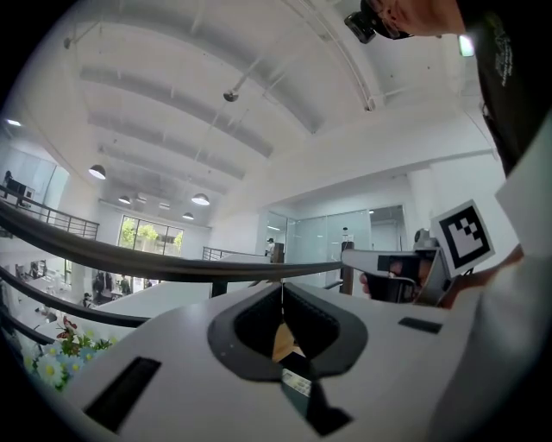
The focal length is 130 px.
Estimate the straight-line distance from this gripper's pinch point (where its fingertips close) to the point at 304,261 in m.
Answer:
4.33

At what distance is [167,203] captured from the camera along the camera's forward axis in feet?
16.33

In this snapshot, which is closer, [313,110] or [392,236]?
[313,110]

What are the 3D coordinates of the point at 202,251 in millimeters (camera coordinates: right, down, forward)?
(-3901, 1632, 6082)

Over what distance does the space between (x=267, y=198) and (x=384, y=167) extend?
2.36 metres

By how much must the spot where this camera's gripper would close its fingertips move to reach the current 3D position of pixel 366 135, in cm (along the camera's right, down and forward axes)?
(139.1, -137.7, 149.2)

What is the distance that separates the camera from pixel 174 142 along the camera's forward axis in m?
2.81

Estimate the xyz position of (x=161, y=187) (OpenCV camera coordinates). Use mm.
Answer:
(-5015, -1398, 4447)

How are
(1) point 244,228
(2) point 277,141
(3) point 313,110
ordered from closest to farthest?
1. (3) point 313,110
2. (2) point 277,141
3. (1) point 244,228

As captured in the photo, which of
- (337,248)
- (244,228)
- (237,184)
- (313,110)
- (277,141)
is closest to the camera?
(313,110)

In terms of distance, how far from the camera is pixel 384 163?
1371 mm

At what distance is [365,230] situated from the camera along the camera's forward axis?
306.3cm

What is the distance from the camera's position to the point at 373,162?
1.48m

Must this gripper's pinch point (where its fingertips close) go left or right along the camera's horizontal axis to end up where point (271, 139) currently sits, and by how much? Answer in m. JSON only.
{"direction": "left", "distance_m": 0.173}

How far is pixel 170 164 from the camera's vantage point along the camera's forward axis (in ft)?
11.65

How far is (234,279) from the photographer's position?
0.48 metres

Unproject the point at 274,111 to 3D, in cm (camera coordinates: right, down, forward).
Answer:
(-6.4, -216.5, 216.3)

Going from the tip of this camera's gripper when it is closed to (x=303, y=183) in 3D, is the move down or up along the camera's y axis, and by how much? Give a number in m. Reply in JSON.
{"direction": "up", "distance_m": 0.739}

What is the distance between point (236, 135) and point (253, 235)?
2.64m

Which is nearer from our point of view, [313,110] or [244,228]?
[313,110]

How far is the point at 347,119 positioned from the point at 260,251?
3.64m

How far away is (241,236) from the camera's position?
3.99 meters

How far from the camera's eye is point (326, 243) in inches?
148.08

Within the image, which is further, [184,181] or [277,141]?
[184,181]

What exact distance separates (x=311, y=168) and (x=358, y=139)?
95.0cm

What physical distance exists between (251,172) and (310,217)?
2484 millimetres

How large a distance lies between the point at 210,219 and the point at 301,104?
245.94 inches
